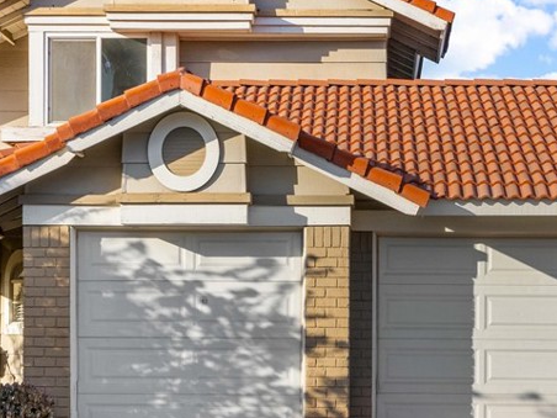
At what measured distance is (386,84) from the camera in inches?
567

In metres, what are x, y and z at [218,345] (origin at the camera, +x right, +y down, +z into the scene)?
(-0.63, 1.44, 11.40)

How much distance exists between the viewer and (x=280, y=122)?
1047 centimetres

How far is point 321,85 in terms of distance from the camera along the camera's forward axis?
47.1 feet

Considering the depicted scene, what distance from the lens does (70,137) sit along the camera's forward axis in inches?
424

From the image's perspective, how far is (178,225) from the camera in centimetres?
1116

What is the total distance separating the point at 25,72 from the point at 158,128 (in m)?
5.78

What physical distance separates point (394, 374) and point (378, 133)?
2.87 metres

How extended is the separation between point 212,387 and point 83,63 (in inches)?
228

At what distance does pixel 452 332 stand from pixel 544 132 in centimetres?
275

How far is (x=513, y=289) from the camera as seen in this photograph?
11.7 m

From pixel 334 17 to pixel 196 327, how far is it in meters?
5.65

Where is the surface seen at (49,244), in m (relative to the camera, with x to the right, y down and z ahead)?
(-2.38, 0.37, 11.37)

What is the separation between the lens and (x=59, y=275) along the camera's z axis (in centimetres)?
1136

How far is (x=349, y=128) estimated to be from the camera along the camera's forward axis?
12.9m

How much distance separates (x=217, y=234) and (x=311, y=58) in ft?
15.7

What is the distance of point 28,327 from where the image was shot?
11.3m

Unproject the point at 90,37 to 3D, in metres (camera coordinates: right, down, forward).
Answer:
(-2.62, -2.40, 15.15)
